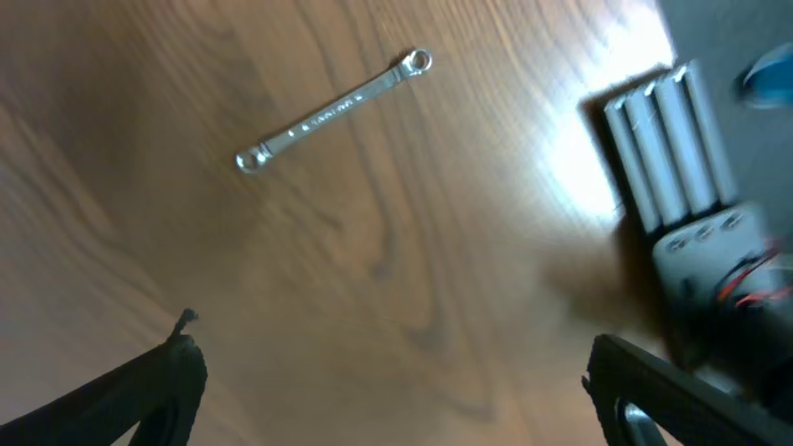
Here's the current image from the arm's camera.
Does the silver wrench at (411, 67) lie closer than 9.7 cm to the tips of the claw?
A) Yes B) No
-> B)
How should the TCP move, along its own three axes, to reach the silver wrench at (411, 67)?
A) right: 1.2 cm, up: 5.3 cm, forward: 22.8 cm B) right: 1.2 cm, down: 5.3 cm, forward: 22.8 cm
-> A)
